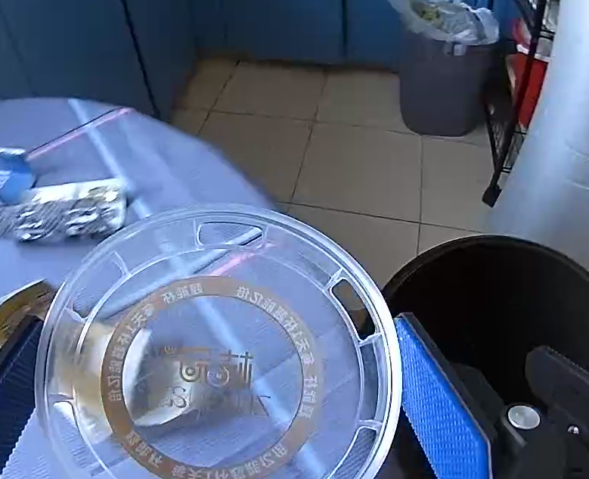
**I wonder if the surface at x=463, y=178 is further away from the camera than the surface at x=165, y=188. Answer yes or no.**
Yes.

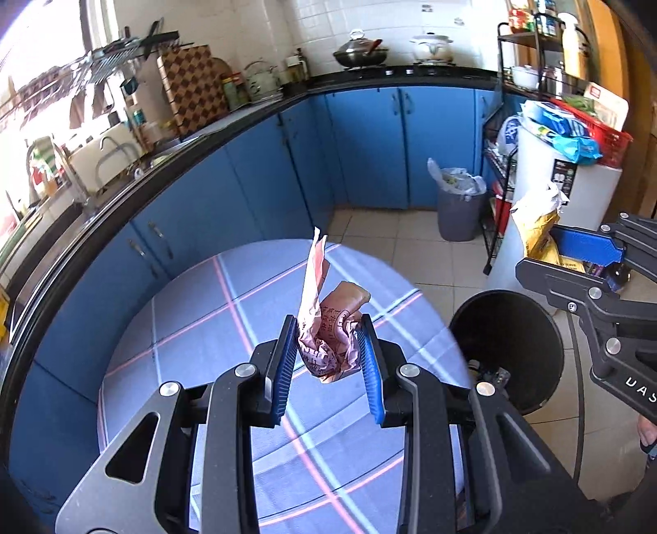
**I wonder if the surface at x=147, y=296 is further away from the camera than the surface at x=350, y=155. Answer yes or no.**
No.

